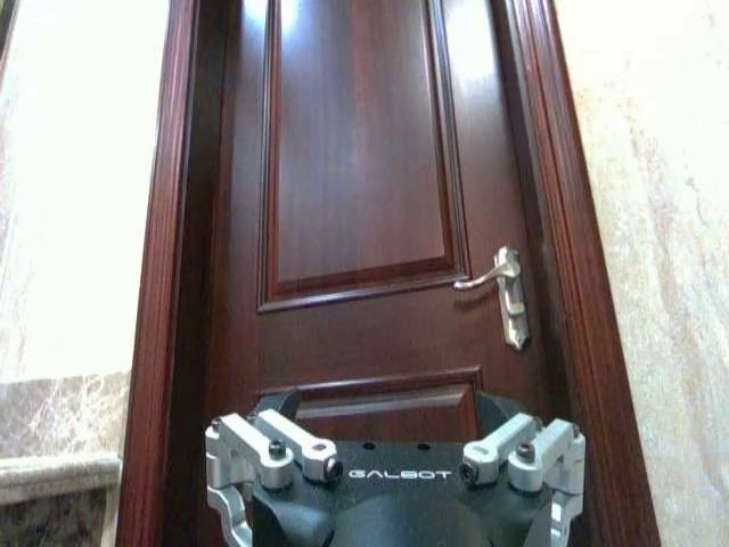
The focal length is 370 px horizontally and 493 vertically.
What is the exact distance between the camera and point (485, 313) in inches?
27.05

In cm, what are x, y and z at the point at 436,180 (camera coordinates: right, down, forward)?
(14.2, -15.3, 76.6)

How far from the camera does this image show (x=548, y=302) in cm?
63.1

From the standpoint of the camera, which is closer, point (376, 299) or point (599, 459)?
point (599, 459)

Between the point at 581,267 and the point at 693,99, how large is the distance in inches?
11.38

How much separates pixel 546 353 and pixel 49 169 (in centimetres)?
109.8

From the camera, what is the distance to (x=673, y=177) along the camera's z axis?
1.893ft

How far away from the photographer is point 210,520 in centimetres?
68.1

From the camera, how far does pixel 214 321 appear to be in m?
0.80

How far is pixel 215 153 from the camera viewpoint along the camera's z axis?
0.87 metres

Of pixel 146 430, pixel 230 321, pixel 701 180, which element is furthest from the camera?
pixel 230 321

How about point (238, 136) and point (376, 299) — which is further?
point (238, 136)

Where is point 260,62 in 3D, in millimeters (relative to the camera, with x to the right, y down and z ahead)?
(-277, -415, 935)

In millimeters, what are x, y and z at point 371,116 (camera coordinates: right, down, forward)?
(7, -275, 833)

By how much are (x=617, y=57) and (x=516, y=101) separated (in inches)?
6.67

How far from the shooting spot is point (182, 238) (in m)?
0.74

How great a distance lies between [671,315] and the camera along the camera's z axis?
1.769 ft

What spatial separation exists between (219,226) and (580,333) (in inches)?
29.24

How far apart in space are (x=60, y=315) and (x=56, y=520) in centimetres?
32.7

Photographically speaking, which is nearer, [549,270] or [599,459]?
[599,459]

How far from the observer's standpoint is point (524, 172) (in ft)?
2.29

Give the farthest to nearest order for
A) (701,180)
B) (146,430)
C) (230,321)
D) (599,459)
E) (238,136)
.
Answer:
(238,136)
(230,321)
(146,430)
(701,180)
(599,459)

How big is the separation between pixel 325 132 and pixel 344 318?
1.099ft
